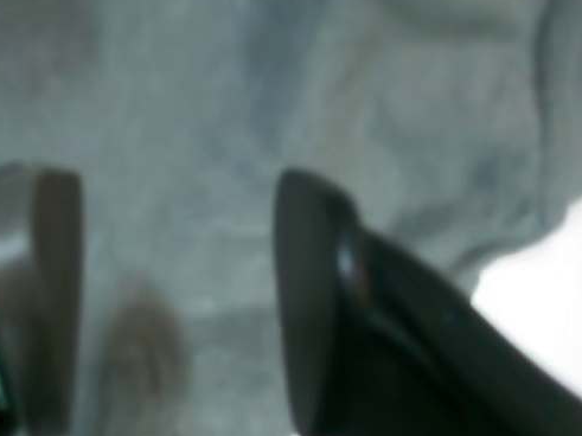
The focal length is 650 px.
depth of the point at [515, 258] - 7.7in
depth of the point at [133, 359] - 5.5in
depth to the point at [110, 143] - 5.0in
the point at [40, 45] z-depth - 4.7in
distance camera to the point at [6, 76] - 4.7in
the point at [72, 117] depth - 4.9in
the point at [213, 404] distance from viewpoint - 5.8in
